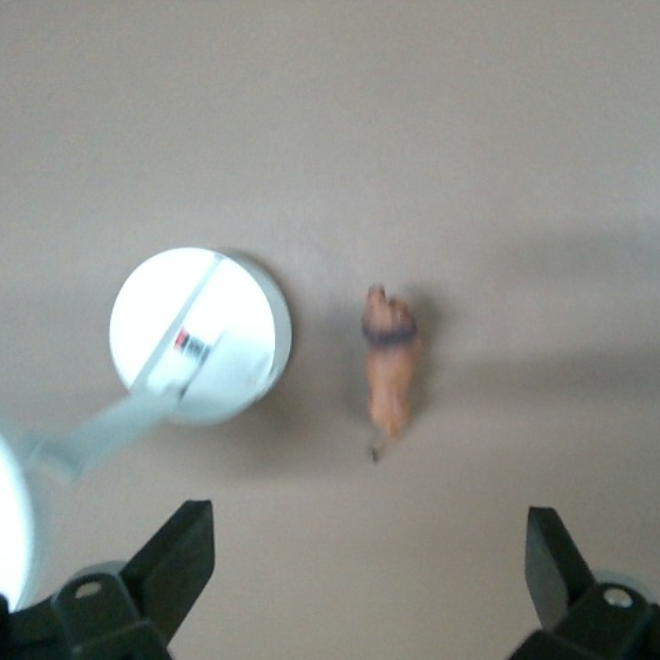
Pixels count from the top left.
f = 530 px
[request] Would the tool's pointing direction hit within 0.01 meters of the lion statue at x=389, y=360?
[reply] No
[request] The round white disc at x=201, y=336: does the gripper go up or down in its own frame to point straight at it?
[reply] Up
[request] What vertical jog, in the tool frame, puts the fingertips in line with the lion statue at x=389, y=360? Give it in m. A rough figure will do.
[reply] 0.03 meters up
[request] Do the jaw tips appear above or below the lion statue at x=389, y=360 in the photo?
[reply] Below
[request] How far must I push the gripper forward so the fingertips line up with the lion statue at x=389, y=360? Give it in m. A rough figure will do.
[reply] 0.16 meters
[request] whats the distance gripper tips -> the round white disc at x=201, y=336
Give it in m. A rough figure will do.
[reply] 0.25 meters
